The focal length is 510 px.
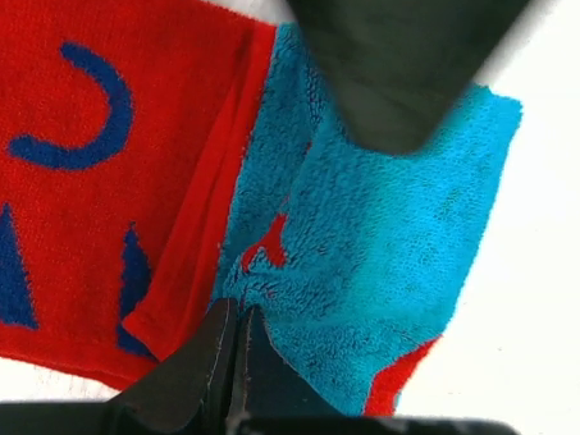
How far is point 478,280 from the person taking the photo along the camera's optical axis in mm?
198

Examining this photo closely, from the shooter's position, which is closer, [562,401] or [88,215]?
[88,215]

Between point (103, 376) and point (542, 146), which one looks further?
point (542, 146)

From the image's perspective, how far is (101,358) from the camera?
0.16m

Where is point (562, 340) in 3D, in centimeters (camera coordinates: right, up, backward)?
(11.2, -5.1, -21.0)

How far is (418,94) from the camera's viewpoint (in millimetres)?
67

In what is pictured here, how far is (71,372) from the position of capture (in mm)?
160

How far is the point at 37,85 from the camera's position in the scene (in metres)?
0.15

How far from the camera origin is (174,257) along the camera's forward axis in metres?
0.16

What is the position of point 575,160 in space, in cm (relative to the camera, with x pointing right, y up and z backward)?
(11.0, 2.2, -20.2)

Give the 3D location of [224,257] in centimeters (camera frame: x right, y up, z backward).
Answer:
(-2.1, -1.3, -15.8)

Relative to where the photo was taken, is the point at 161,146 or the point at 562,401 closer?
the point at 161,146

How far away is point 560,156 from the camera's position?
20.1 centimetres

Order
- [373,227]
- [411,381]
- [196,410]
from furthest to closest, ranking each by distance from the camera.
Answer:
[411,381], [373,227], [196,410]

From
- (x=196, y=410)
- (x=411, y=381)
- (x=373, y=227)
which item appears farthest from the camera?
(x=411, y=381)

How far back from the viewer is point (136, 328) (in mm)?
160

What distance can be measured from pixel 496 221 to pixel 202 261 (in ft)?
0.37

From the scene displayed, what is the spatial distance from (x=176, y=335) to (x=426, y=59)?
0.408ft

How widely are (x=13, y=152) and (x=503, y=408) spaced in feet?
0.68

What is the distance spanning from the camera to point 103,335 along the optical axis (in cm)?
16.0

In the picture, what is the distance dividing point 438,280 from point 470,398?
0.08 metres

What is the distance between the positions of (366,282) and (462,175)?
0.138 feet

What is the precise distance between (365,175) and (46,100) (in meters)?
0.10
